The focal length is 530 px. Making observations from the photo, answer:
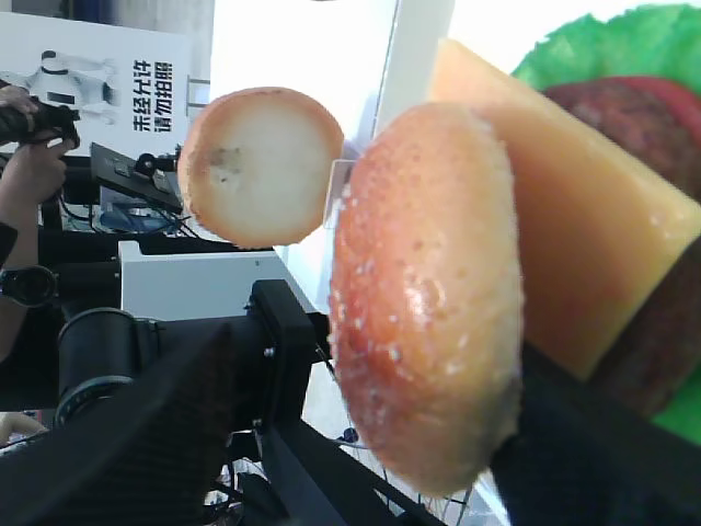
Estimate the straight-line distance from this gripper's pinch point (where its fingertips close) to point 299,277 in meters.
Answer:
0.299

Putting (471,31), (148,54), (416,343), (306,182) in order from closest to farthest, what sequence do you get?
(416,343) → (471,31) → (306,182) → (148,54)

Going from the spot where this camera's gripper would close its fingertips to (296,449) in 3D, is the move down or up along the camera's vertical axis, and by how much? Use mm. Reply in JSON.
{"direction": "down", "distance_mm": 143}

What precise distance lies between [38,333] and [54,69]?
7.025 feet

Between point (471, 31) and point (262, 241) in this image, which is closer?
point (471, 31)

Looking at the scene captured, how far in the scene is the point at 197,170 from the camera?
286 mm

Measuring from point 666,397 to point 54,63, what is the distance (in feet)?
9.889

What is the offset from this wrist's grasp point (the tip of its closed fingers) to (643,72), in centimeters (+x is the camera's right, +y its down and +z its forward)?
(7.4, -6.9, 1.4)

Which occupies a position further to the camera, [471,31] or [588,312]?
[471,31]

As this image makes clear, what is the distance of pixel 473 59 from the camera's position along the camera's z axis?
14.7 centimetres

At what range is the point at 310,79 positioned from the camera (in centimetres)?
38.9

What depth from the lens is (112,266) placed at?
93.1cm

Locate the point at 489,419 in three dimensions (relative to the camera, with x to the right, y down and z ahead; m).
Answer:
(0.022, 0.028, 0.086)

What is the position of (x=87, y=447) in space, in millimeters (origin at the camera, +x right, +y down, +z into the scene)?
(-35, 26, 71)

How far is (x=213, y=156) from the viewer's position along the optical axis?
286 mm

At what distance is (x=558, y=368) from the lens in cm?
9.5

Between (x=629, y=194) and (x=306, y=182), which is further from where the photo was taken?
(x=306, y=182)

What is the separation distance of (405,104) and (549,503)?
0.201 meters

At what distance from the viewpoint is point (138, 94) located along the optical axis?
2.769 metres

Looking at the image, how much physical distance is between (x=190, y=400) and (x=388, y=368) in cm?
3.6

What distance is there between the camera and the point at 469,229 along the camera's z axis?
0.275ft

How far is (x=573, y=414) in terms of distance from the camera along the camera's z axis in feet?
0.261

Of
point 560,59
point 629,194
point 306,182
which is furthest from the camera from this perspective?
point 306,182

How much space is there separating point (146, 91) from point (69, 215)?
1.433 m

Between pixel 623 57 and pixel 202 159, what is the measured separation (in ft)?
0.684

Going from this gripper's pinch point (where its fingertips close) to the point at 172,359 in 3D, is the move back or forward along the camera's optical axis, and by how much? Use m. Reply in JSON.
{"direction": "back", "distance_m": 0.023}

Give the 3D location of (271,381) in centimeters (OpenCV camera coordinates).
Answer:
(-6.9, 11.4, 44.9)
